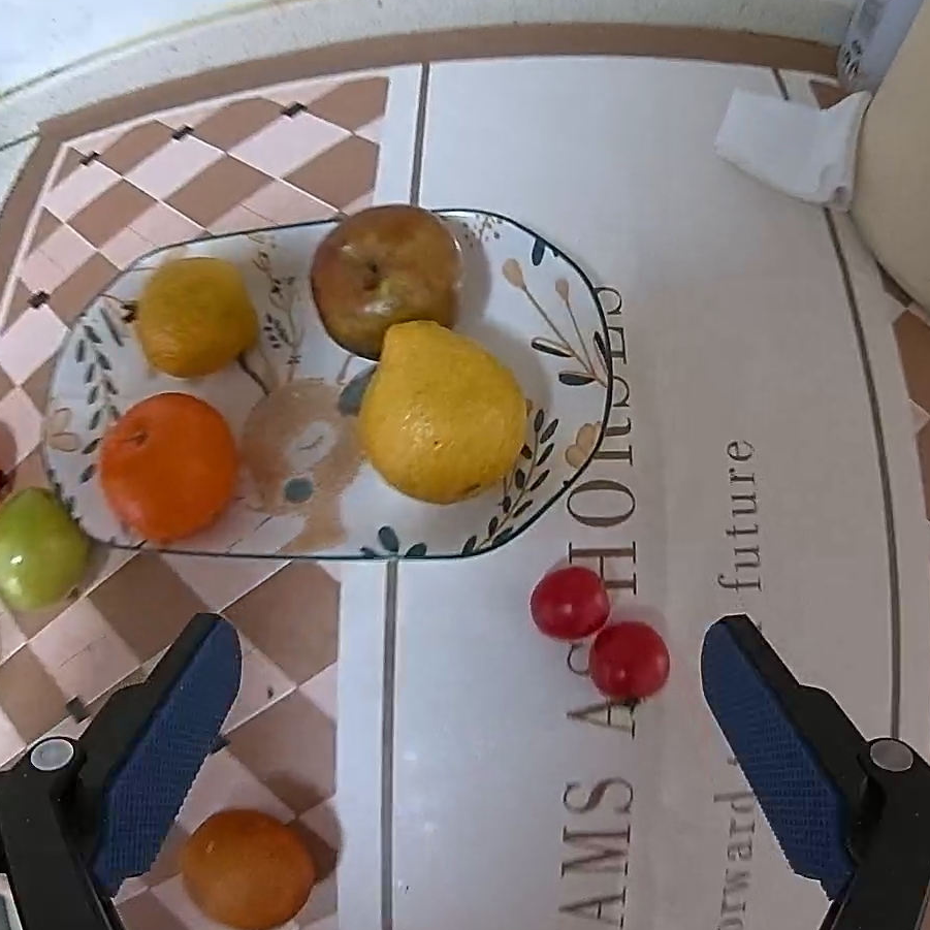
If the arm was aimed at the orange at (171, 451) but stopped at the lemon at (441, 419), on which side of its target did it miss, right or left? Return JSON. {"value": "right"}
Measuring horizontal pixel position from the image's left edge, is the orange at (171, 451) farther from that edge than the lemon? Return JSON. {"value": "no"}
